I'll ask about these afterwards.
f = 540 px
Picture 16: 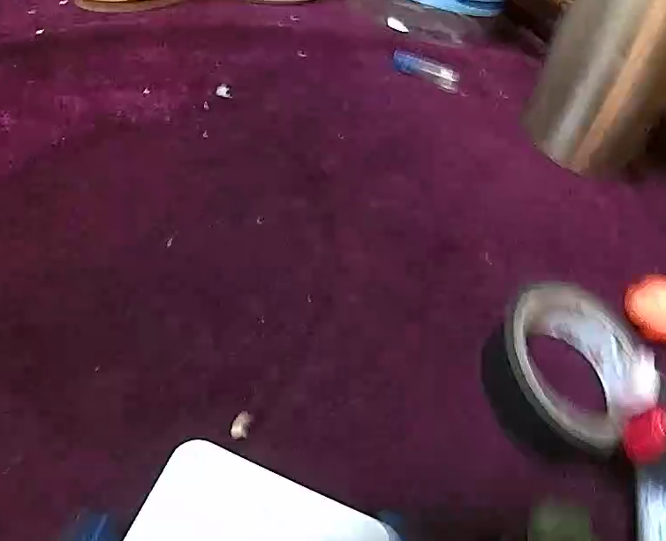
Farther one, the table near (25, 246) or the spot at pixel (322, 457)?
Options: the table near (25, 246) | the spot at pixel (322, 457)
the table near (25, 246)
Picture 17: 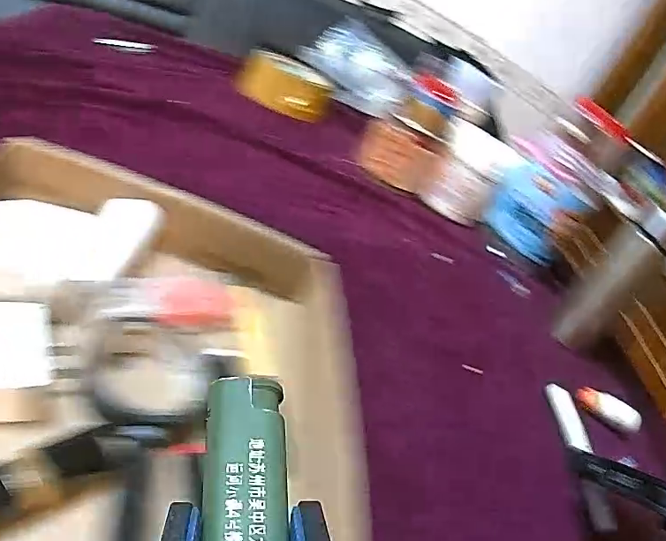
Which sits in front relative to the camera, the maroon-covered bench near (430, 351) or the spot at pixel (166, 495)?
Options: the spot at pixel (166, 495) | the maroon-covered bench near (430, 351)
the spot at pixel (166, 495)
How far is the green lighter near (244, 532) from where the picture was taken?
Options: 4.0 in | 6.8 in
4.0 in
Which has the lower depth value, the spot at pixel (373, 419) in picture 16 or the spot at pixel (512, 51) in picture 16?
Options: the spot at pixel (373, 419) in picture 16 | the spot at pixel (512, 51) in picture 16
the spot at pixel (373, 419) in picture 16
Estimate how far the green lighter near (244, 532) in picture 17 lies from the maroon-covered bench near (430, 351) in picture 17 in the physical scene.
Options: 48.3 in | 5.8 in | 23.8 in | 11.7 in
11.7 in
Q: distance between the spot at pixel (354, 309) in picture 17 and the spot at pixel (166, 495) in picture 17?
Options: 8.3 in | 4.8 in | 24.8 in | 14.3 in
8.3 in
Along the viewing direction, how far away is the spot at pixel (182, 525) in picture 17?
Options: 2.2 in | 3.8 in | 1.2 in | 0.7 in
3.8 in
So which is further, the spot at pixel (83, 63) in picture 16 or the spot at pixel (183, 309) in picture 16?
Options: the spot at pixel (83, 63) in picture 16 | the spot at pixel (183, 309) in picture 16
the spot at pixel (83, 63) in picture 16
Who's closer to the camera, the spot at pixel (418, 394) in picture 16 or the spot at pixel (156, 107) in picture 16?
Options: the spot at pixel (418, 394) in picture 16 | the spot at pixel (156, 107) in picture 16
the spot at pixel (418, 394) in picture 16
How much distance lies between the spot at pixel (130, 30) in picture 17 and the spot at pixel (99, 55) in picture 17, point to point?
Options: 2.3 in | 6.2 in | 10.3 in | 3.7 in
6.2 in
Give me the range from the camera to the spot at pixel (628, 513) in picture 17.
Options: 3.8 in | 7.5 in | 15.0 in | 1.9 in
15.0 in
